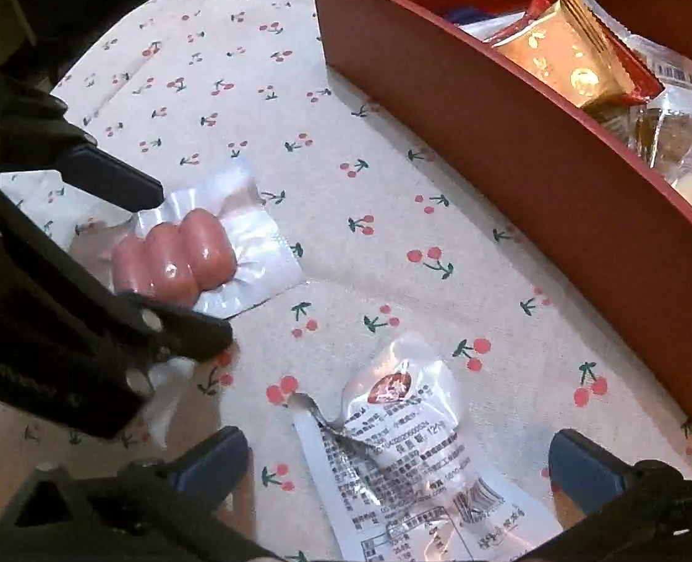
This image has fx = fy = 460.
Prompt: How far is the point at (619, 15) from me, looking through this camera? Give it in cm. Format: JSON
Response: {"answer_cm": 22.9}

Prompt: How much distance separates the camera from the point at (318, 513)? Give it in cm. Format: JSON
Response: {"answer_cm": 13.7}

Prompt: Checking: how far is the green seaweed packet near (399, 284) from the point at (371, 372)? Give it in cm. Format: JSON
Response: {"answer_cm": null}

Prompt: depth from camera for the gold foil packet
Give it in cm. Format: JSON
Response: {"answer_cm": 16.2}

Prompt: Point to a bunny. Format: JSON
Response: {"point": null}

